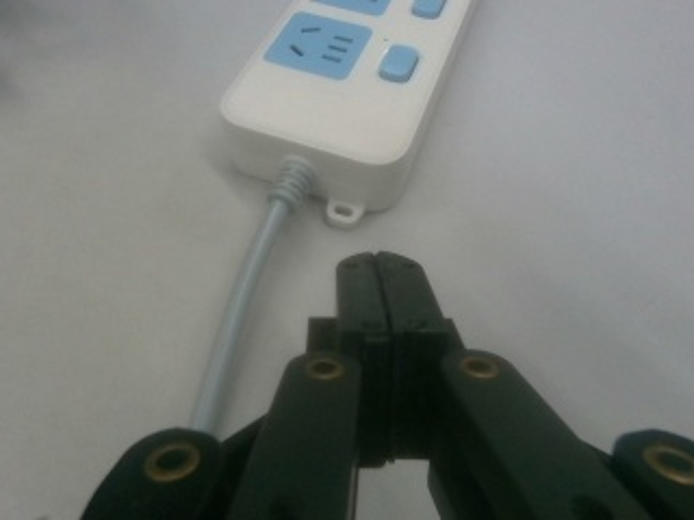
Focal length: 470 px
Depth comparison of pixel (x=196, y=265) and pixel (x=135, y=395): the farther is pixel (x=196, y=265).
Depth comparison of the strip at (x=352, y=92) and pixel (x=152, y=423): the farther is the strip at (x=352, y=92).
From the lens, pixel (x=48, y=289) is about 16.1cm away.
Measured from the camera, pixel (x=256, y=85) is 17.1cm away.
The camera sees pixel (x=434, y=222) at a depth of 18.0cm.
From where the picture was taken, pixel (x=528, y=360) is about 15.5cm away.
